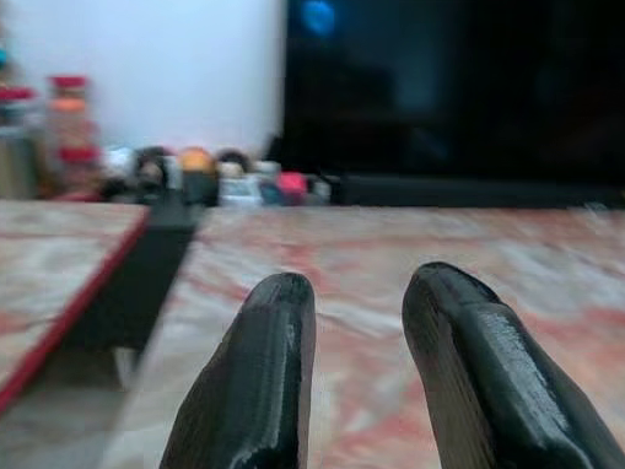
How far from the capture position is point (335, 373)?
1.321ft

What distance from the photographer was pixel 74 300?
1.675ft

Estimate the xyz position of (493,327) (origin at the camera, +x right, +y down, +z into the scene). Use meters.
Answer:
(0.026, 0.013, 0.070)

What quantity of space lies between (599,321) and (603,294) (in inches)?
2.79

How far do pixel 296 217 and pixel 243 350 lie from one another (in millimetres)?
743

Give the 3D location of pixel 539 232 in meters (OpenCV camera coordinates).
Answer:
(0.359, -0.002, 0.781)

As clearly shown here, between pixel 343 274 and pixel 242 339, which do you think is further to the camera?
pixel 343 274

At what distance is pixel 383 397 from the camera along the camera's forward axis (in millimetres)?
377

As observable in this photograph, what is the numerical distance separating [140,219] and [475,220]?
54.3cm

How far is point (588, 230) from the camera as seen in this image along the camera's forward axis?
0.808 meters

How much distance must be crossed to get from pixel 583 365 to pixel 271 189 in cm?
95.4

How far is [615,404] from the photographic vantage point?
0.376m

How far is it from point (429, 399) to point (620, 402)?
37.6 centimetres

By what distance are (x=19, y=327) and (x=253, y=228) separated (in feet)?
1.159

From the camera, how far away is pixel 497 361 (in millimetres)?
64

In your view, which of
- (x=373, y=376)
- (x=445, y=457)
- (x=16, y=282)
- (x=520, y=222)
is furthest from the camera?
(x=520, y=222)

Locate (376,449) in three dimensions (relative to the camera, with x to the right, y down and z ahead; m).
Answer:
(0.043, 0.144, 0.327)

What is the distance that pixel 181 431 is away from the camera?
0.063 m

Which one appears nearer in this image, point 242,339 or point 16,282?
point 242,339

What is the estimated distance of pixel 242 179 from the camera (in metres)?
1.289

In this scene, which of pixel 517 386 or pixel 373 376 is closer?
pixel 517 386

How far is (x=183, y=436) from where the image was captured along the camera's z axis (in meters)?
0.062

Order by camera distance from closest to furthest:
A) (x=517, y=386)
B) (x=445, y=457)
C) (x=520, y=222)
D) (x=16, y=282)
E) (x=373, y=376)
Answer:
(x=517, y=386) → (x=445, y=457) → (x=373, y=376) → (x=16, y=282) → (x=520, y=222)
